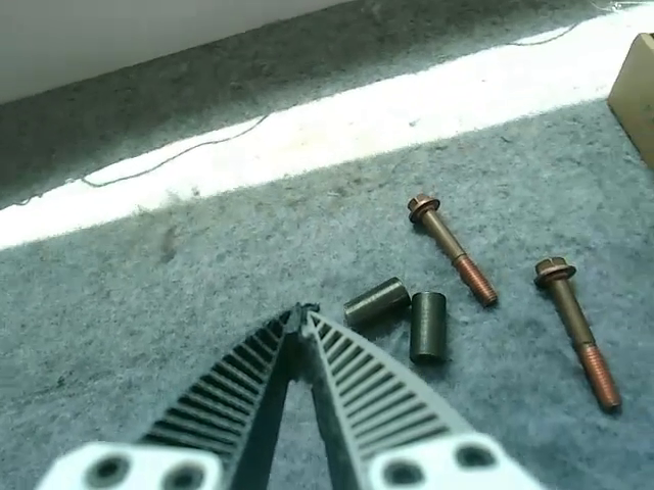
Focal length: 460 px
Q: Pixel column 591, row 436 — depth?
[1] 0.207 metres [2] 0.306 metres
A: 1
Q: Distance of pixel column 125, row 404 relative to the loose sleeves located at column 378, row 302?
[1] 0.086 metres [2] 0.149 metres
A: 2
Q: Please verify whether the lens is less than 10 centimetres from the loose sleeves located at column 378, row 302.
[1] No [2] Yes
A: 1
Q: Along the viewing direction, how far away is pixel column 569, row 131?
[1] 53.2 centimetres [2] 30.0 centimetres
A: 2
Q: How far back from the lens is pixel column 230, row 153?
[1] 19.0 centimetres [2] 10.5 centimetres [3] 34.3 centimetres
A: 3
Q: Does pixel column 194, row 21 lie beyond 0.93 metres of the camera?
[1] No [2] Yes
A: 1
